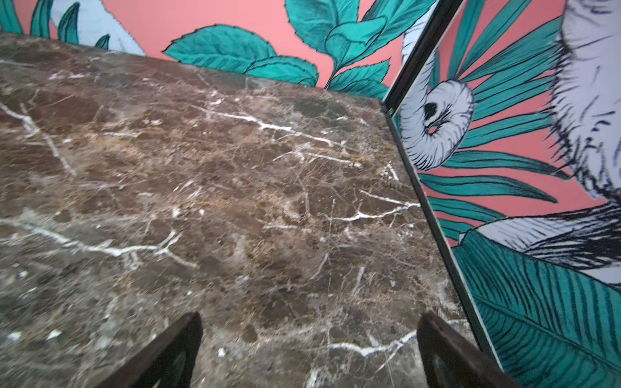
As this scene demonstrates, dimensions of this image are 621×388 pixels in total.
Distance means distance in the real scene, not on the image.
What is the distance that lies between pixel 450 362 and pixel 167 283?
26.7 centimetres

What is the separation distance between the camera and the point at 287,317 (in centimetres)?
25.1

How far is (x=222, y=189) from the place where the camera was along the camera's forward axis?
1.037 feet

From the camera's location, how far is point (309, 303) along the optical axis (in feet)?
0.87

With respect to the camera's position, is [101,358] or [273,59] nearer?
[101,358]

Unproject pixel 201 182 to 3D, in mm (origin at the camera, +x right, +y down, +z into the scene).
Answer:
(-154, -24, 314)

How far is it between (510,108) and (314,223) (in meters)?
0.34

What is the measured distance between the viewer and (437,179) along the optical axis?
1.492ft

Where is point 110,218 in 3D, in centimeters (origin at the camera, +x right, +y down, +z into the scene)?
(-23.8, 1.9, 26.2)

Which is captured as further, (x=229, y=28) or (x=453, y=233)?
(x=229, y=28)

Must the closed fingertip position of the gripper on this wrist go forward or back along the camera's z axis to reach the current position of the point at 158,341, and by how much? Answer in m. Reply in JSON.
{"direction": "back", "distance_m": 0.021}

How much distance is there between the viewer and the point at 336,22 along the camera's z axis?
17.83 inches

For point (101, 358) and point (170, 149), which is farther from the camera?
point (170, 149)

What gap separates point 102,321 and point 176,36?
490mm

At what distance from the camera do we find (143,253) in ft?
0.82

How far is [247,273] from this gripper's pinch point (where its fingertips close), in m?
0.19

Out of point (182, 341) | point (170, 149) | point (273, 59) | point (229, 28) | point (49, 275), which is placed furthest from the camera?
point (273, 59)

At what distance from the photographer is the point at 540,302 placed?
28.3 cm

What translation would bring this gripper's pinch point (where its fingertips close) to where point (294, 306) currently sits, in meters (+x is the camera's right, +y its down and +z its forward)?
(-0.014, 0.067, 0.165)

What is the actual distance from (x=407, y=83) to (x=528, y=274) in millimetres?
441

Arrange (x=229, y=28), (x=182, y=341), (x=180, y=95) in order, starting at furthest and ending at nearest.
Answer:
(x=229, y=28), (x=180, y=95), (x=182, y=341)

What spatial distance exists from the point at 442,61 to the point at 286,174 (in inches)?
16.09

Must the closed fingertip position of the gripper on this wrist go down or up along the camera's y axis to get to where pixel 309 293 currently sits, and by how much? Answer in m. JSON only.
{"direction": "down", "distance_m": 0.058}

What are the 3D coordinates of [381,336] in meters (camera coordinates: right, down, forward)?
(0.090, 0.154, 0.264)

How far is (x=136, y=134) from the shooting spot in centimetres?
33.2

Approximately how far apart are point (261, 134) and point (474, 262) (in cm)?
42.4

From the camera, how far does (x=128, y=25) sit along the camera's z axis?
16.63 inches
